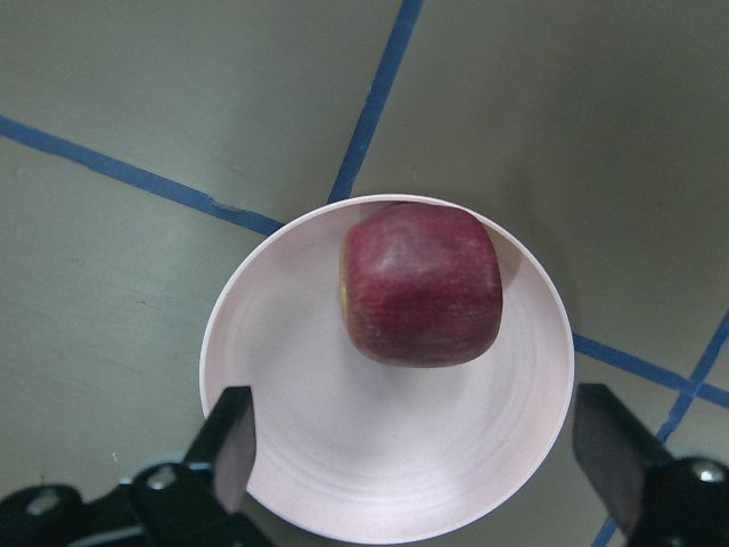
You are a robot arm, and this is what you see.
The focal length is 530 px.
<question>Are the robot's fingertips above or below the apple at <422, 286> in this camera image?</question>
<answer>The robot's fingertips appear below the apple at <422, 286> in the camera image.</answer>
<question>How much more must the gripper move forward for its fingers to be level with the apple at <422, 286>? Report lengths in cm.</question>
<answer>Around 6.2 cm to go.</answer>
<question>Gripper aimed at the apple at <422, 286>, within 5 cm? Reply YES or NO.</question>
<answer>YES.</answer>
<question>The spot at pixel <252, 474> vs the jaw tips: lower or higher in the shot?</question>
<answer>In the shot, the spot at pixel <252, 474> appears lower than the jaw tips.</answer>
